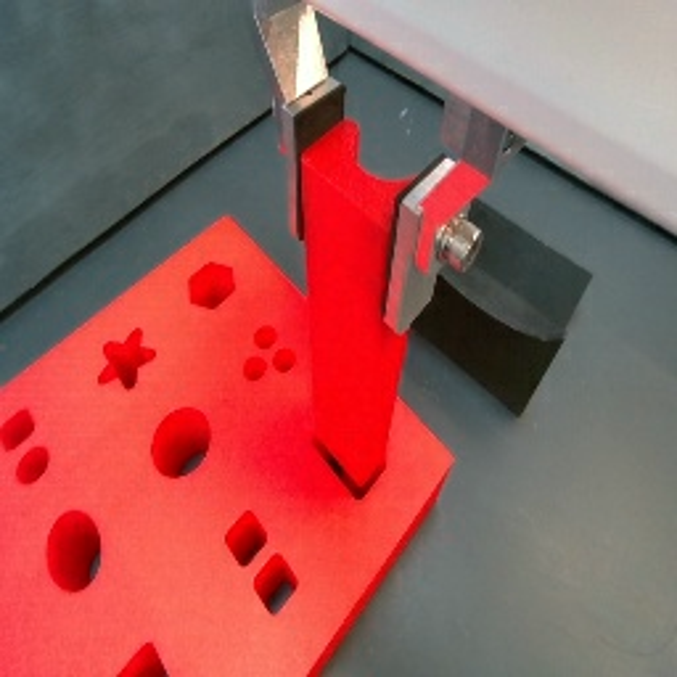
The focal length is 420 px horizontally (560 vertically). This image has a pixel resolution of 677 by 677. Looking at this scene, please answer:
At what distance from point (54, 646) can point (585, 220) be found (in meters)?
0.48

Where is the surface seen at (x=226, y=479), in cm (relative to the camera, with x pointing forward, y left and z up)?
(23.8, 6.0, -6.0)

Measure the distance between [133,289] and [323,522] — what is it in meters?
0.19

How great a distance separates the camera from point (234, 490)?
0.770ft

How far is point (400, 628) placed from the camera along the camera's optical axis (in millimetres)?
247

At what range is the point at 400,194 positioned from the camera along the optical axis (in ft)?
0.36

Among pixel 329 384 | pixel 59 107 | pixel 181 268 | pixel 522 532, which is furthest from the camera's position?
pixel 59 107

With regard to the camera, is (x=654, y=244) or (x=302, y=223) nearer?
(x=302, y=223)

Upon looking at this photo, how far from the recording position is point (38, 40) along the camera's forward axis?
0.36 m

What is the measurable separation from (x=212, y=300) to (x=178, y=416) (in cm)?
9.5

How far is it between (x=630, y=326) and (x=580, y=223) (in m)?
0.10

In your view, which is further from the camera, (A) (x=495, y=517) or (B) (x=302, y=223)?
(A) (x=495, y=517)

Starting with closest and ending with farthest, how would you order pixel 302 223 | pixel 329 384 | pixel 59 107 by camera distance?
pixel 302 223 → pixel 329 384 → pixel 59 107

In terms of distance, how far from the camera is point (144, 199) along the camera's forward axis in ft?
1.35

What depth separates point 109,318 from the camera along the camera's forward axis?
0.950ft

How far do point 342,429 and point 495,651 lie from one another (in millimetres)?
140

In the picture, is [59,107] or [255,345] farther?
[59,107]

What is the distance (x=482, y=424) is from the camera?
307 millimetres

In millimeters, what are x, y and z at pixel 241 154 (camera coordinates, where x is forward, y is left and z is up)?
(452, 97, 153)

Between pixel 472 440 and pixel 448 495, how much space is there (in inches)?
1.53

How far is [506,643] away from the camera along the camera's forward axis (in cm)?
24.2

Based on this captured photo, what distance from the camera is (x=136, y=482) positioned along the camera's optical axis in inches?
9.32

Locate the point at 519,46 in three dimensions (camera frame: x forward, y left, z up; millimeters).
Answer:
(63, -29, 34)
